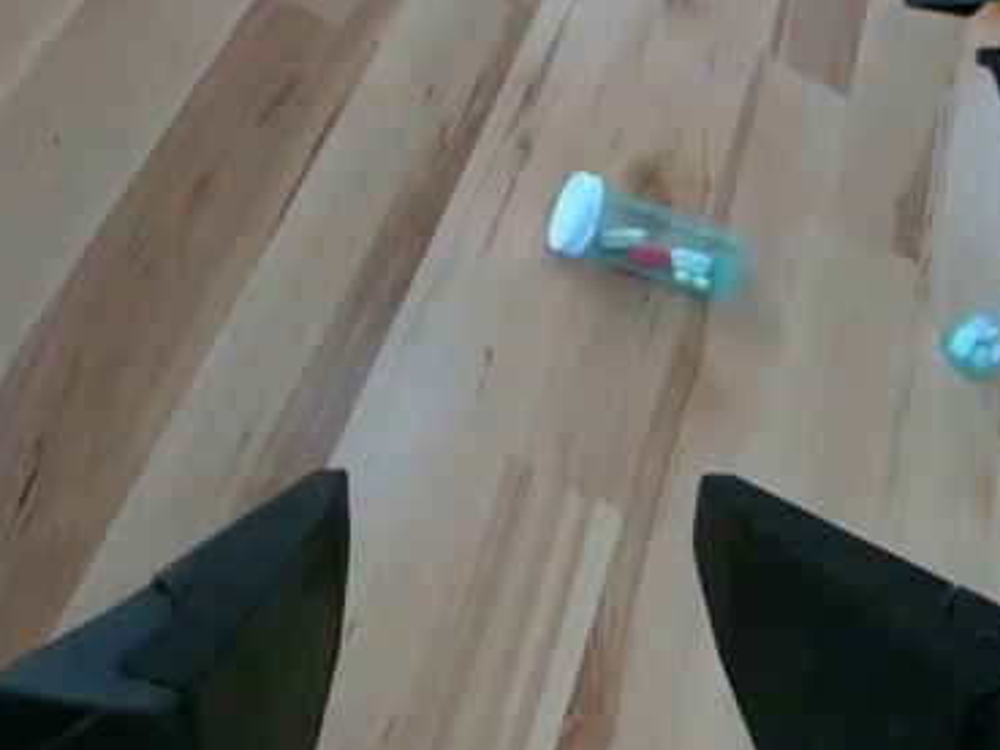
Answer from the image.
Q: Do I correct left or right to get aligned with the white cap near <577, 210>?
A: Right.
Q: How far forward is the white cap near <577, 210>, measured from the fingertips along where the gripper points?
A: Approx. 0.184 m.
